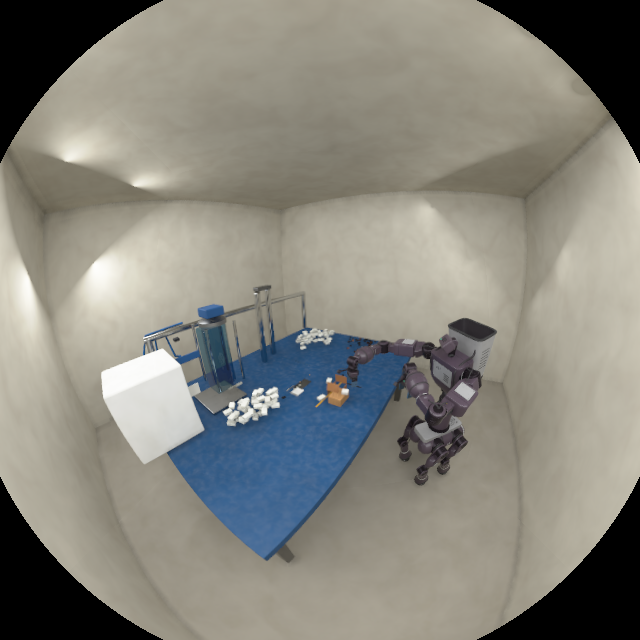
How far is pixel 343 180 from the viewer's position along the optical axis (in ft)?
8.414

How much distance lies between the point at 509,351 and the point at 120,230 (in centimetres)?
602.5

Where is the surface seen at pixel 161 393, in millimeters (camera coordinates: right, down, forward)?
(-937, 435, 977)

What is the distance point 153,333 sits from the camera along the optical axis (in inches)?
62.99

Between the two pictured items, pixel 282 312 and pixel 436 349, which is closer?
pixel 436 349

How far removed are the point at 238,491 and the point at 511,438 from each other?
2.872 metres

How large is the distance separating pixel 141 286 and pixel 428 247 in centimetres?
429.6

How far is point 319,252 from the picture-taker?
13.252 ft

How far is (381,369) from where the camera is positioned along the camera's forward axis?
6.807 feet

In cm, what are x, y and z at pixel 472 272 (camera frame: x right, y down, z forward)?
(230.2, -71.7, 262.1)

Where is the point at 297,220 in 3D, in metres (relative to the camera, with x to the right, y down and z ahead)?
(-0.467, -2.064, 4.115)

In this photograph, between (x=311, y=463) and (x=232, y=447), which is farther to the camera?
(x=232, y=447)

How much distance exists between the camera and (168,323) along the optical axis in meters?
2.707

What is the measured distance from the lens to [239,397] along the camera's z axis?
1.624 meters

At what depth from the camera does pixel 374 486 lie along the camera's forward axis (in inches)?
58.41

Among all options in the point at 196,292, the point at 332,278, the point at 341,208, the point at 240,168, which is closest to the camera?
the point at 240,168

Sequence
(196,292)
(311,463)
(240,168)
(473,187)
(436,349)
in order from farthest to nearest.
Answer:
(196,292) → (473,187) → (240,168) → (436,349) → (311,463)

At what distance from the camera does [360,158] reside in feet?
6.002

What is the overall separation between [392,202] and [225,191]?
8.610 feet

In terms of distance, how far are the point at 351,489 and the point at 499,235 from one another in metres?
3.703

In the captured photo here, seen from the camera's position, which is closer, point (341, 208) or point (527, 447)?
point (527, 447)

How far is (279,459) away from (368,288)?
3.148 m

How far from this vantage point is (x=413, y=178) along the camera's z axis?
7.364 ft
